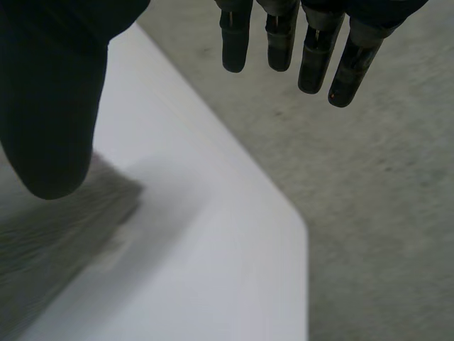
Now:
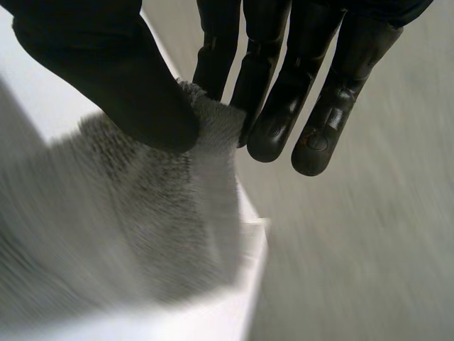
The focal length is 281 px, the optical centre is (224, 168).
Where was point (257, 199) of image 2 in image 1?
[290, 192]
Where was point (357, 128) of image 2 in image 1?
[383, 98]
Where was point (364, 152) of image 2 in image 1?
[396, 122]
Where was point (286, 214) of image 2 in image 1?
[324, 201]
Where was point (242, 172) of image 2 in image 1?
[270, 168]
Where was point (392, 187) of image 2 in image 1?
[434, 152]
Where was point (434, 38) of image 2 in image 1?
out of view
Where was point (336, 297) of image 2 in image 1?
[393, 278]
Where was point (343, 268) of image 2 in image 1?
[395, 247]
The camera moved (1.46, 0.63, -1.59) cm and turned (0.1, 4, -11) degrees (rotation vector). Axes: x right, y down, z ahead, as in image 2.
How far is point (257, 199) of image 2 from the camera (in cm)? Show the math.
Match in image 1: (290, 192)
Lens distortion: small
With the camera's turn undone = (290, 192) rotated by (-0.1, -4, 11) degrees = (264, 202)
Parallax in x = 264 − 257 = 7 px, too small to triangulate
Estimated depth ≈ 66.0 cm
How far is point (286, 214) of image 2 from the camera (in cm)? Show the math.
Match in image 1: (324, 201)
Lens distortion: small
With the camera's turn undone = (324, 201) rotated by (-0.1, -4, 11) degrees = (295, 217)
Parallax in x = 295 − 286 = 9 px, too small to triangulate
Estimated depth ≈ 65.1 cm
